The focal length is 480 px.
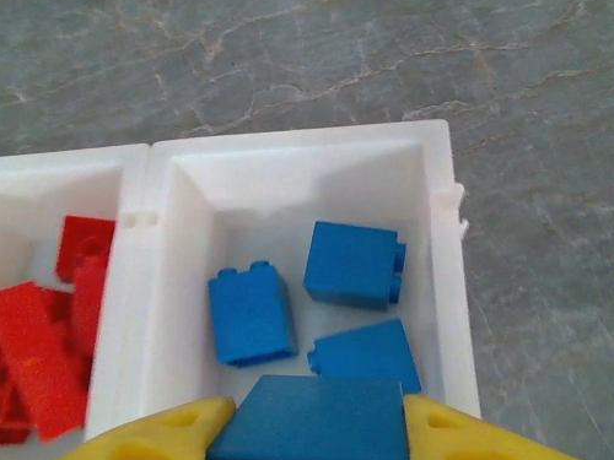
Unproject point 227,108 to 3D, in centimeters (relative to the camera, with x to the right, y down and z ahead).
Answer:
(-4.9, -7.5, 30.1)

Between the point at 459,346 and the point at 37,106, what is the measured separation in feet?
1.034

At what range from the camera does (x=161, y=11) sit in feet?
1.127

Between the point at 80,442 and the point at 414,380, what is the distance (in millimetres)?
168

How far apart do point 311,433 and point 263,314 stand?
14.1cm

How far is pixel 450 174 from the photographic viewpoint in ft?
0.574

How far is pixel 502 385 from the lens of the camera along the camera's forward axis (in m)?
0.217

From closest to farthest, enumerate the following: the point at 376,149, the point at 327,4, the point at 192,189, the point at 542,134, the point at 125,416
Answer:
the point at 125,416
the point at 376,149
the point at 192,189
the point at 542,134
the point at 327,4

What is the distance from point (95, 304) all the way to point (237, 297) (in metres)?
0.061

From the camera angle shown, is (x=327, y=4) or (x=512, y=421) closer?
(x=512, y=421)

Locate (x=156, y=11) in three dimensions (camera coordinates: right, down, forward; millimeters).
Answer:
(-106, -155, 344)

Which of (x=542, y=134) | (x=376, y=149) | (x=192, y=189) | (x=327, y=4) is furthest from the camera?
(x=327, y=4)

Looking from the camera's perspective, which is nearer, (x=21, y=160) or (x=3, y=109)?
(x=21, y=160)

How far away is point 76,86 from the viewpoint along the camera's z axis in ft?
1.080

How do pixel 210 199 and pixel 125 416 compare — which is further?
pixel 210 199

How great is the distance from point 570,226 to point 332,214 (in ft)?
0.397

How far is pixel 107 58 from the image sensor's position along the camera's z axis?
33.5cm

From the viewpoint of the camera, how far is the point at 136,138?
0.305m

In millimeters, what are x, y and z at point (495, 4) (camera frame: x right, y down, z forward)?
(118, -141, 299)

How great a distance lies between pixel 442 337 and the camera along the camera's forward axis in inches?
6.12

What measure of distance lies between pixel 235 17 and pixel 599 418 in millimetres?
315

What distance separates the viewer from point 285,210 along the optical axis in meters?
0.236

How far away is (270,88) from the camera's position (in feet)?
0.990
